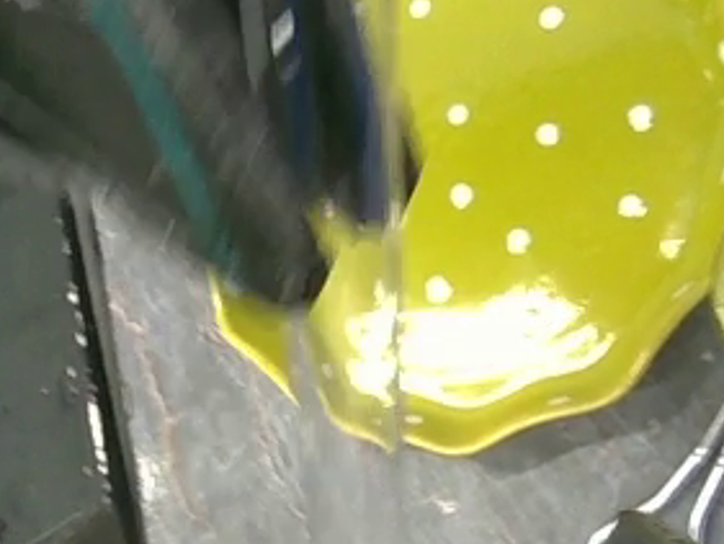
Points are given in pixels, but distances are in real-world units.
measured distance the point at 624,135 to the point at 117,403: 220 mm.
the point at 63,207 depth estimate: 435 mm.
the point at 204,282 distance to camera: 395 mm.
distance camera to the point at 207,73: 101 mm.
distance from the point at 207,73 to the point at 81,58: 15 mm.
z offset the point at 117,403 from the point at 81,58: 297 mm.
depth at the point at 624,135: 322 mm.
